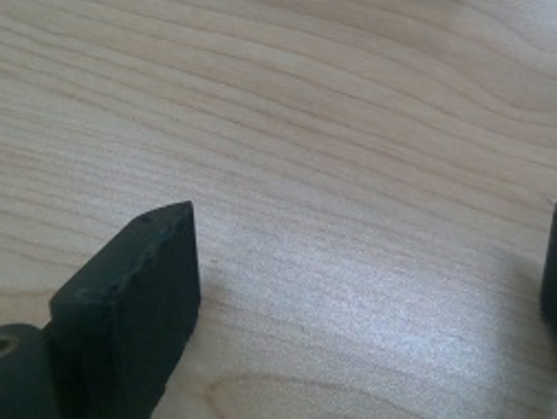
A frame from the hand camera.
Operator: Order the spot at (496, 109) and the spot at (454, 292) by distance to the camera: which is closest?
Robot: The spot at (454, 292).
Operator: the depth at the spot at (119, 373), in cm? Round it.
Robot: 6 cm.
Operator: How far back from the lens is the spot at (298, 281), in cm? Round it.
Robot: 11 cm.
